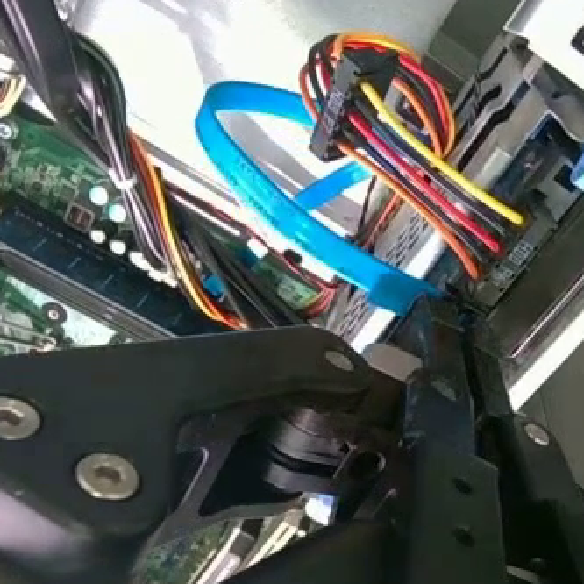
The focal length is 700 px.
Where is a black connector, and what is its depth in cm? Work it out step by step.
Location: (358, 65)
Edges: (321, 159), (375, 51)
Apparent size = √((375 − 321)² + (159 − 51)²) = 121 px
Physical size ≈ 2.5 cm
Depth = focal length × physical size ÷ apparent size = 700 × 2.5 ÷ 121 = 14.5 cm
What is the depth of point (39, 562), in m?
0.07
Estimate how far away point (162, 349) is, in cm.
9.3
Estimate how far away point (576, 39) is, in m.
0.12
